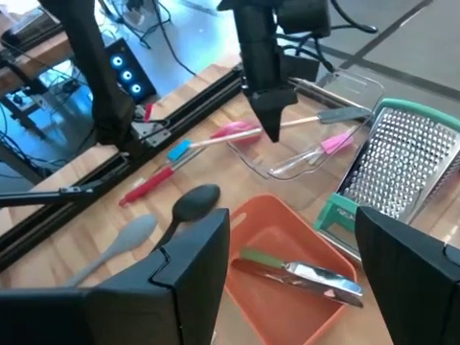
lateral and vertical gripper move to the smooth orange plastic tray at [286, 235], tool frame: Right by 14 mm; down by 218 mm
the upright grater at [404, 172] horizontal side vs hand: Right
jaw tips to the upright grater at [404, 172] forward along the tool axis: 302 mm
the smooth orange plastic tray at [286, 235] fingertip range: 403 mm
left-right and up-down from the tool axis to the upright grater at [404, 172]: Right by 173 mm; down by 96 mm
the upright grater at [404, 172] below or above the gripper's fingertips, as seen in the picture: Above
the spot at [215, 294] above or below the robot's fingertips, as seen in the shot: Below
